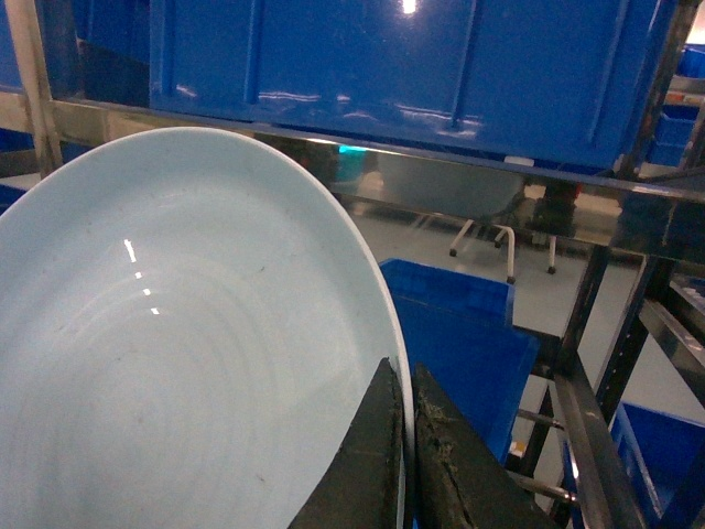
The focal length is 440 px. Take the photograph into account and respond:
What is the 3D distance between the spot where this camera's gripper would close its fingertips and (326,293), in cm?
2.9

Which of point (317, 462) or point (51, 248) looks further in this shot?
point (51, 248)

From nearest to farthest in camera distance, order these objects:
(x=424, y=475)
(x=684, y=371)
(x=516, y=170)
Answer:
(x=424, y=475), (x=516, y=170), (x=684, y=371)

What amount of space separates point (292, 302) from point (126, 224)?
0.232 ft

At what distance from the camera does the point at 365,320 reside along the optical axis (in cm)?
10.3

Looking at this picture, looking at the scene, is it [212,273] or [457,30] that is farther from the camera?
[457,30]

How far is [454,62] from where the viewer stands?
1.080ft

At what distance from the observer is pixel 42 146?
0.46m

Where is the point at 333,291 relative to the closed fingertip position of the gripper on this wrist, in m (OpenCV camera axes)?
(-0.016, -0.018, 0.014)

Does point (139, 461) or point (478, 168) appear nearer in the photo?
point (139, 461)

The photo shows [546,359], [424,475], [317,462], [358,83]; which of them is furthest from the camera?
[546,359]

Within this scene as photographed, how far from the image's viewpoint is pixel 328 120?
374mm

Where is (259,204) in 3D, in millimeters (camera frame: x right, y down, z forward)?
(-29, -21, 129)

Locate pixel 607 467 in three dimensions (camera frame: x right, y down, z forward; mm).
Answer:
(371, 289, 656)

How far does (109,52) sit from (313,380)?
55.1 centimetres

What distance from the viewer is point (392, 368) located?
0.09m

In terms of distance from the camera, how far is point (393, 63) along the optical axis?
347 millimetres

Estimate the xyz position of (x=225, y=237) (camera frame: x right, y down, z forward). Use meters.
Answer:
(-0.041, -0.011, 0.136)

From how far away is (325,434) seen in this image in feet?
0.35

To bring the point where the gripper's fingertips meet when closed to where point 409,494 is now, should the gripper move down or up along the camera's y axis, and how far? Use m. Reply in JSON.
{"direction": "down", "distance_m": 0.020}

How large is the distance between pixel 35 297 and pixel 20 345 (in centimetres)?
1.7

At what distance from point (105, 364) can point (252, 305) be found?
0.06 metres

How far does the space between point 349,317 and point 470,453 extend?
49 mm

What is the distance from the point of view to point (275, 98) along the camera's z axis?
1.277 feet

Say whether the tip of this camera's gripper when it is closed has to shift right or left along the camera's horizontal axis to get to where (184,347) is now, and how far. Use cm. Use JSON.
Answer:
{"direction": "left", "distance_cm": 6.1}

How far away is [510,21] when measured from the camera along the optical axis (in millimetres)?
312
